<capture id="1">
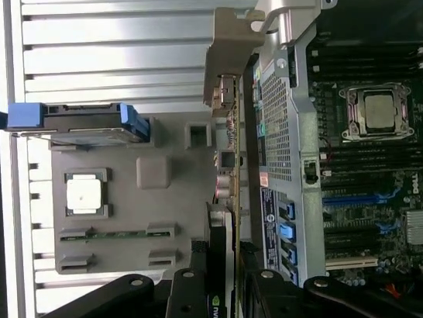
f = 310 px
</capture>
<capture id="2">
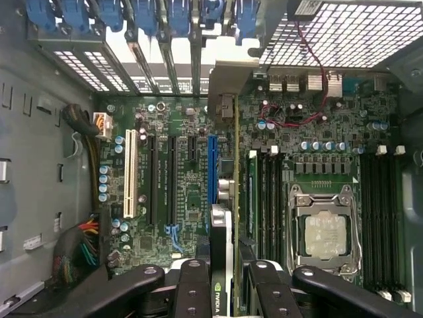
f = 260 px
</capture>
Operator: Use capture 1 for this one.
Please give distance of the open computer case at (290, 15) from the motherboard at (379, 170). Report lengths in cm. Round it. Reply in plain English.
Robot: About 26 centimeters, straight-line.
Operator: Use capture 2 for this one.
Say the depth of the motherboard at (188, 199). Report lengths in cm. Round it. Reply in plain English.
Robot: Its depth is about 27 centimeters.
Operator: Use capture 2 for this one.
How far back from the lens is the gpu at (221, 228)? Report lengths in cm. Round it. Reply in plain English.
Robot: It's roughly 13 centimeters from the lens.
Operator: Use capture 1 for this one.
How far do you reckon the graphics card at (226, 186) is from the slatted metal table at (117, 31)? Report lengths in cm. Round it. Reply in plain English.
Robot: The distance is about 35 centimeters.
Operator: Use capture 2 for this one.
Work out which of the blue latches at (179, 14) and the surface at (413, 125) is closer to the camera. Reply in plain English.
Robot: That would be the blue latches at (179, 14).
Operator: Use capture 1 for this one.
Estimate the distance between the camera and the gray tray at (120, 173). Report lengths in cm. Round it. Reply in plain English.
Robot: Roughly 40 centimeters from the viewpoint.
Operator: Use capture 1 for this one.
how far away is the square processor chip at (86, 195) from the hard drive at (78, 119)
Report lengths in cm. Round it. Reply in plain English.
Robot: Estimated: 16 centimeters.
